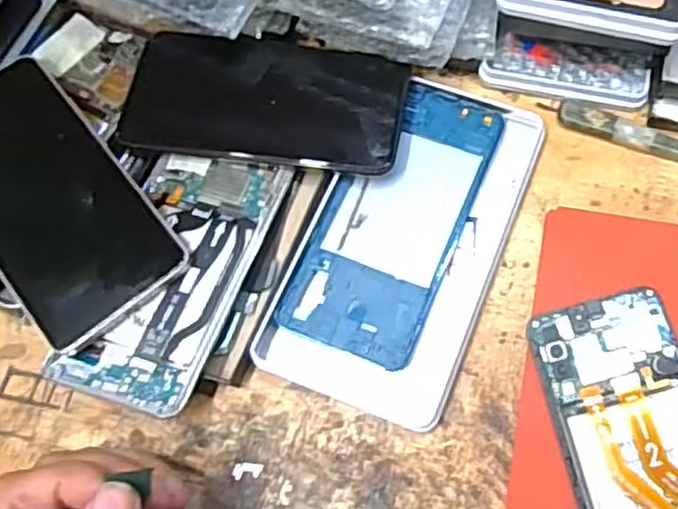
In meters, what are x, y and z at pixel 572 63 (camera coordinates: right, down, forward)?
(0.136, -0.111, 0.367)

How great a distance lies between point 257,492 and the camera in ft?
1.153

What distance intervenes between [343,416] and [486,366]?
76mm

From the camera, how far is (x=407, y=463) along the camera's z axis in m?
0.341

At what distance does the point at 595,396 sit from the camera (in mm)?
320

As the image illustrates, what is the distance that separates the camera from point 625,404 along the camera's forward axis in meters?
0.315

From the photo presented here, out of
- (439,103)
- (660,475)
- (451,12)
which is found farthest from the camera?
(439,103)

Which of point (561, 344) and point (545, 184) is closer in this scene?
point (561, 344)

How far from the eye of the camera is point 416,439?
1.128ft

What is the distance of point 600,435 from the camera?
0.312m

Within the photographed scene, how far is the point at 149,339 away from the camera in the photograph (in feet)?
1.184

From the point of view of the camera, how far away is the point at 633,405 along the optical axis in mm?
314

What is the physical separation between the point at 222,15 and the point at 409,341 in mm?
202

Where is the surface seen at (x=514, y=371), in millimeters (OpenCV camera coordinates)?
(91, 60, 344)

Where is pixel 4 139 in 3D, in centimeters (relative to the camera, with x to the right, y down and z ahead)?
(-20.8, -7.7, 47.7)

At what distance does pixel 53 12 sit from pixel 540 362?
14.18 inches

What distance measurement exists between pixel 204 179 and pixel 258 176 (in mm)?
30

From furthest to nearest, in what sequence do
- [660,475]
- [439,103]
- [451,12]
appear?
[439,103] → [451,12] → [660,475]

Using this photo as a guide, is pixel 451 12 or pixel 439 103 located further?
pixel 439 103

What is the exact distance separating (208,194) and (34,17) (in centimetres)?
16.4

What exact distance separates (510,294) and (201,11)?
22.6cm

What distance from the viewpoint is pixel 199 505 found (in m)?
0.355
